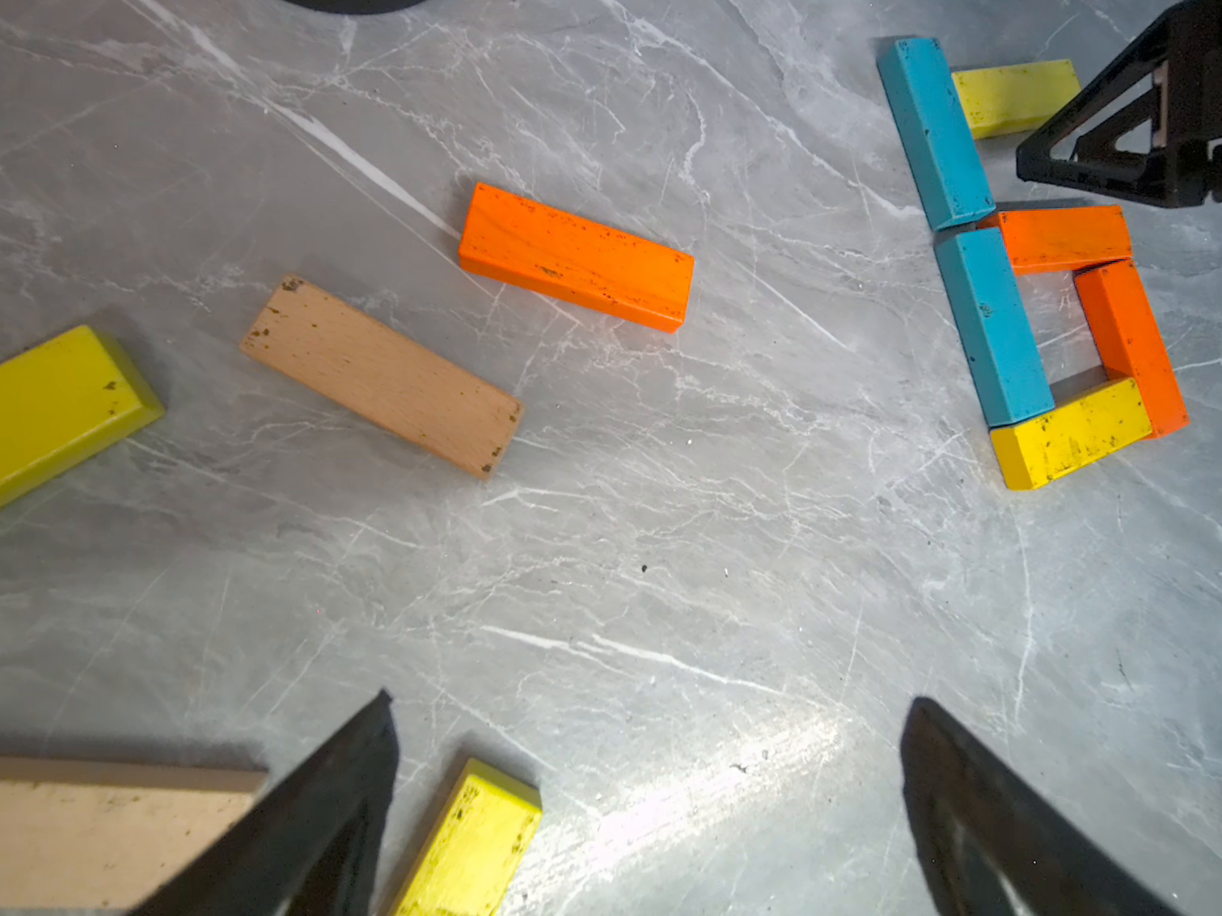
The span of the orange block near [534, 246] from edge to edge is 0.03 m.
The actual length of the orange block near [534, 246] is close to 0.09 m.
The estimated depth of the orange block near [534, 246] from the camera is 0.20 m.
